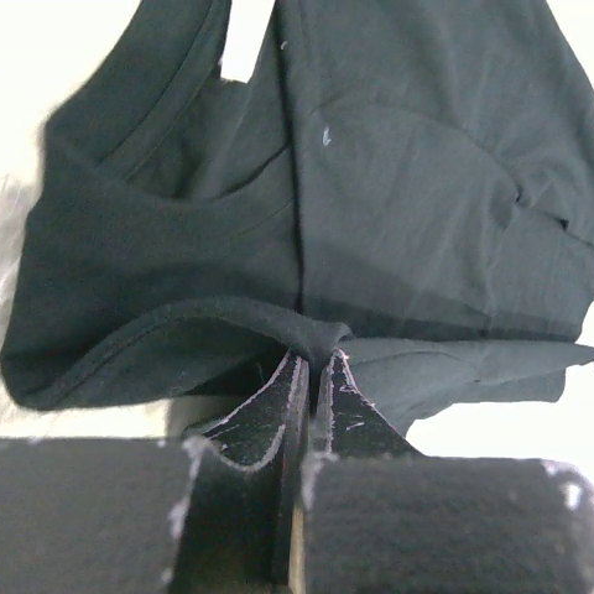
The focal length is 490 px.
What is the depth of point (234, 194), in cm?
18.7
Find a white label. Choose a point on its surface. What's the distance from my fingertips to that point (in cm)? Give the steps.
Where the fingertips would meet: pixel (320, 357), depth ≈ 14.9 cm
White label: pixel (249, 19), depth ≈ 15.7 cm
Forward = object depth - fingertip depth = 15.7 - 14.9 = 0.8 cm
Right of the fingertips ≈ -2.4 cm
Down from the fingertips ≈ -11.0 cm
Distance = √(forward² + right² + down²) = √(0.8² + (-2.4)² + (-11.0)²) = 11.3 cm
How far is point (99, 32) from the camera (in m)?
0.139
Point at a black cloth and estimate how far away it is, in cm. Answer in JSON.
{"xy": [408, 197], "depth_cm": 27.6}
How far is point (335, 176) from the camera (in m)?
0.227
